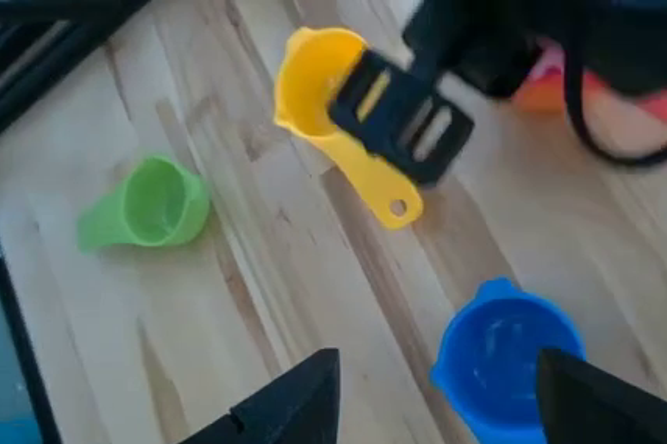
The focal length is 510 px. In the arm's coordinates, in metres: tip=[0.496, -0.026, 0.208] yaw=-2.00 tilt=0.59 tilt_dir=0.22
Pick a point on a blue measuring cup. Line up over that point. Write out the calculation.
Blue measuring cup: at (508, 324)
Where the gripper would land: (547, 346)
Gap right in the image ≈ -0.021 m
Gap up in the image ≈ 0.013 m
Image right, in the arm's axes = (cos(yaw), sin(yaw)) = (cos(-2.00), sin(-2.00)) = (-0.416, -0.909)
Image up, in the arm's axes = (-sin(yaw), cos(yaw)) = (0.909, -0.416)
Move = gap right × image right + gap up × image up = -0.021 × (-0.416, -0.909) + 0.013 × (0.909, -0.416) = (0.021, 0.014) m
Goal = tip + move = (0.496, -0.026) + (0.021, 0.014) = (0.517, -0.012) m
Length of the move = √(0.021² + 0.014²) = 0.025 m
Lined up to begin with (within 0.02 m)? 0.025 ≥ 0.02, so no
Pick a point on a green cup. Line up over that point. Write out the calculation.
Green cup: at (148, 215)
Where the gripper would land: (547, 346)
Gap right in the image ≈ -0.292 m
Gap up in the image ≈ 0.098 m
Image right, in the arm's axes = (cos(yaw), sin(yaw)) = (cos(-2.00), sin(-2.00)) = (-0.416, -0.909)
Image up, in the arm's axes = (-sin(yaw), cos(yaw)) = (0.909, -0.416)
Move = gap right × image right + gap up × image up = -0.292 × (-0.416, -0.909) + 0.098 × (0.909, -0.416) = (0.211, 0.225) m
Goal = tip + move = (0.496, -0.026) + (0.211, 0.225) = (0.707, 0.199) m
Length of the move = √(0.211² + 0.225²) = 0.308 m
Lined up to begin with (within 0.02 m)? 0.308 ≥ 0.02, so no
